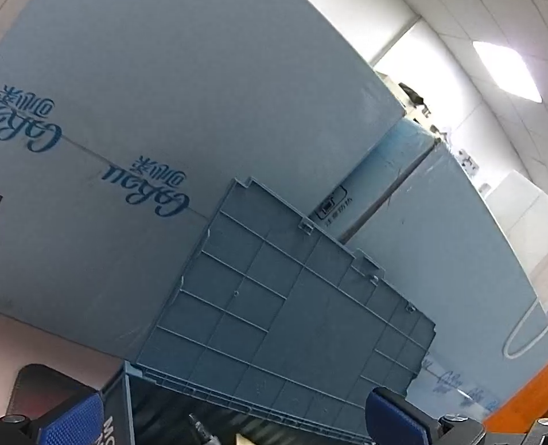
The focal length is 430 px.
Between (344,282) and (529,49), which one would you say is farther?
(529,49)

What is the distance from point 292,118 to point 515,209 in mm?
326

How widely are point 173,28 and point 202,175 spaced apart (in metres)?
0.088

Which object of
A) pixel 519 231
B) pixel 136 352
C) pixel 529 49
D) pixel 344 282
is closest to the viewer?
pixel 136 352

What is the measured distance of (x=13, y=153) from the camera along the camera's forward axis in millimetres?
201

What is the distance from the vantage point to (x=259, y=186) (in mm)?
193

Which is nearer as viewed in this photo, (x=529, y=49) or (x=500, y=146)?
(x=529, y=49)

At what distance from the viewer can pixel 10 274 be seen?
23.6 centimetres

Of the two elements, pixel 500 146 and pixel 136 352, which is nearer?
pixel 136 352

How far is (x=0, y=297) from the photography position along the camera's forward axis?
241mm

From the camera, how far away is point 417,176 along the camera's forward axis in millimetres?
264

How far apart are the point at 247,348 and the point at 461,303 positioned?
0.228 metres

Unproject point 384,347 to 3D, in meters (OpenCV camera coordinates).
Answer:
(0.073, 0.079, 0.265)

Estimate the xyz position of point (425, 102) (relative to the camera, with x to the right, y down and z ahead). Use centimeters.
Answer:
(153.5, -125.3, 406.1)

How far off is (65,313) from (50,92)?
154 millimetres

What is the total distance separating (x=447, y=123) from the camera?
167.63 inches

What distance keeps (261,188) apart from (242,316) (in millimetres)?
61

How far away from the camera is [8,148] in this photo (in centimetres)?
19.8

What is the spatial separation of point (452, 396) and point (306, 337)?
319 mm

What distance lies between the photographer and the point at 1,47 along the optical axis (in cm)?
17.0

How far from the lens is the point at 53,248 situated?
23.9 cm

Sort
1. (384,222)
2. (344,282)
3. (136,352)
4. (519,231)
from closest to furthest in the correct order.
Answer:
(136,352) → (344,282) → (384,222) → (519,231)

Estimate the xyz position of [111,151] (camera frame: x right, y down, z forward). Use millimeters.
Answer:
(-88, -41, 222)
